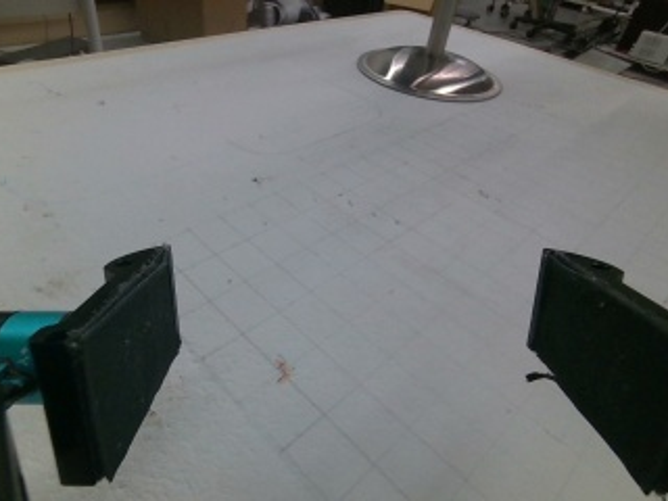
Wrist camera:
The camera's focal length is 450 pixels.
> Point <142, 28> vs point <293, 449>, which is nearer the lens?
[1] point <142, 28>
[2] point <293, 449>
2
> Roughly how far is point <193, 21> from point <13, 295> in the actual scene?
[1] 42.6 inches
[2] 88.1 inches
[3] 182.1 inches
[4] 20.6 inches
2
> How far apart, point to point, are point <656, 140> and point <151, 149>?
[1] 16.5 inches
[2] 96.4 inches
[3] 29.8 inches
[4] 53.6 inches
1
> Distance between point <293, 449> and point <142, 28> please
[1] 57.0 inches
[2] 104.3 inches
2
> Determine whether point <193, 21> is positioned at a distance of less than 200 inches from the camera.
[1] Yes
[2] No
1
